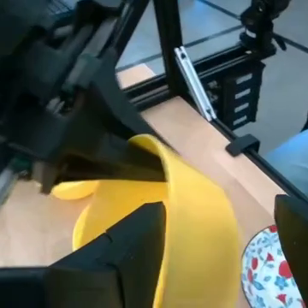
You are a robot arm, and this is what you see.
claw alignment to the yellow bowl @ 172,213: Left by 1.8 cm and down by 0.4 cm
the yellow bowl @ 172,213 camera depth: 11.1 cm
